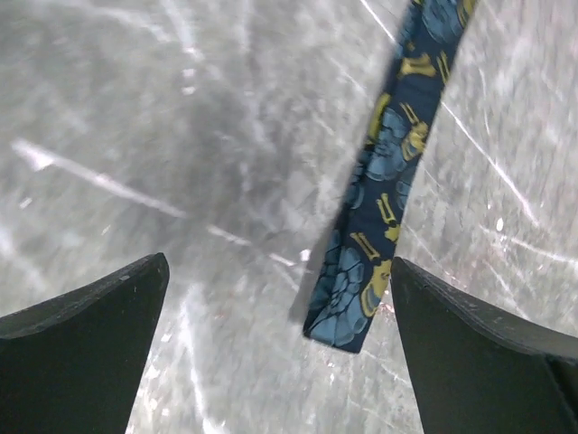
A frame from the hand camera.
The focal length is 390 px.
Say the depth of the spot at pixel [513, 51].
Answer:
Judging by eye, the spot at pixel [513, 51] is 10.8 inches from the camera.
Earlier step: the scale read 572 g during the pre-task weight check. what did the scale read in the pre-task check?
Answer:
The scale read 572 g.
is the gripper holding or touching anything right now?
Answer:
No, nothing is between the fingers and they don't appear to be touching any object.
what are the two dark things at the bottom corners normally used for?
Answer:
Gripping and picking up objects
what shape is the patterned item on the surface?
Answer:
Long, narrow strip
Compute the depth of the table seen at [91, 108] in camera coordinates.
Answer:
In camera coordinates, the table seen at [91, 108] has a depth of 8.7 inches.
